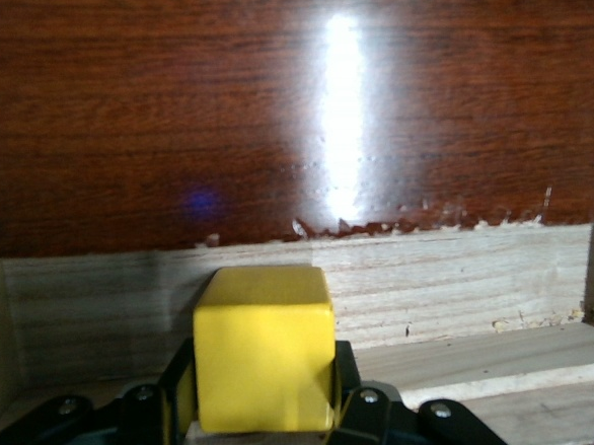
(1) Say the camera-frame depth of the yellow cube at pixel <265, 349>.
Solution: 5.4 in
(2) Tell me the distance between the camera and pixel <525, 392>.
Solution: 7.0 in
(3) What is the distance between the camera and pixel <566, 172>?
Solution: 4.2 in
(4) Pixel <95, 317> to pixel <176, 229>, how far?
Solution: 4.6 in
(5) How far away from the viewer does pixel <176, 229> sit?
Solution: 3.6 in
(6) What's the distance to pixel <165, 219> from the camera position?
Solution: 3.5 in
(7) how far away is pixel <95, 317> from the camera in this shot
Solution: 7.1 in
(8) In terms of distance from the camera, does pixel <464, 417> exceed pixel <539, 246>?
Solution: nope
